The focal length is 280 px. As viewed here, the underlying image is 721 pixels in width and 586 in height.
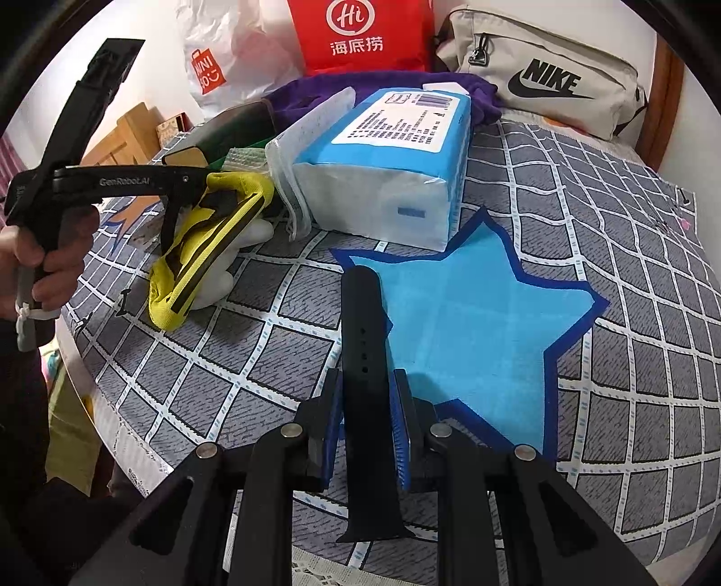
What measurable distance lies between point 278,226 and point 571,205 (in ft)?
0.73

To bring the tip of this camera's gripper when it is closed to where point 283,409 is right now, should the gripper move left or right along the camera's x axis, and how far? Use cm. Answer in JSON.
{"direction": "left", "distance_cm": 4.0}

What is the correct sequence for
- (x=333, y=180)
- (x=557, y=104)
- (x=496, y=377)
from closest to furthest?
(x=496, y=377), (x=333, y=180), (x=557, y=104)

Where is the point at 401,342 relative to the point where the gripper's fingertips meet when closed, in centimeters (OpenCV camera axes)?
(1.6, -2.0, 0.1)

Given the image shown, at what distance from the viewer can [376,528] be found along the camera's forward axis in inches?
3.09

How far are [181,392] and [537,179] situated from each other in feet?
0.98

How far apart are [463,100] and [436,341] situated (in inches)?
7.70

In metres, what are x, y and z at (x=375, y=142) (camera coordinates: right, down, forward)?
(0.005, -0.091, 0.135)

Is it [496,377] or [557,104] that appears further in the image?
[557,104]

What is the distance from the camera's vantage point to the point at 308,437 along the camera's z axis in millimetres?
76

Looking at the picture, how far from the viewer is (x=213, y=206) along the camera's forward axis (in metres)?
0.14

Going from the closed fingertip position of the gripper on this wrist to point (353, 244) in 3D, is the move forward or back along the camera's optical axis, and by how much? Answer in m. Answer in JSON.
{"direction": "forward", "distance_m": 0.041}

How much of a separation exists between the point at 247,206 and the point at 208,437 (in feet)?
0.41

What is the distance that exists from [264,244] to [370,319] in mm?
101

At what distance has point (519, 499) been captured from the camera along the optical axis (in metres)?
0.05

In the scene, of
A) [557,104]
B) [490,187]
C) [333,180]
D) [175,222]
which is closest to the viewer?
[333,180]

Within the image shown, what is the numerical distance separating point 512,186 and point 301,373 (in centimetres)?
20.4

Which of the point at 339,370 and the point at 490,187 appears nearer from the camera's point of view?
the point at 339,370

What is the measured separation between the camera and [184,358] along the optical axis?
143 millimetres

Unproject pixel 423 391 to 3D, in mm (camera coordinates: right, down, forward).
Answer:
(25, 37, 116)

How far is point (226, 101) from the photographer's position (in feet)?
1.27

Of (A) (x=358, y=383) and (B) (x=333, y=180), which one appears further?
(B) (x=333, y=180)

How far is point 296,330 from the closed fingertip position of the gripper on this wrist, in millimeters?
47

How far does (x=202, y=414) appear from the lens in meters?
0.12

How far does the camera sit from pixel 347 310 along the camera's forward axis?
0.14 m

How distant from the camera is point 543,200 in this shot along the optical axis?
16.9 cm

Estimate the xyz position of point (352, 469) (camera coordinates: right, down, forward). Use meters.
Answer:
(-0.005, 0.063, 0.095)
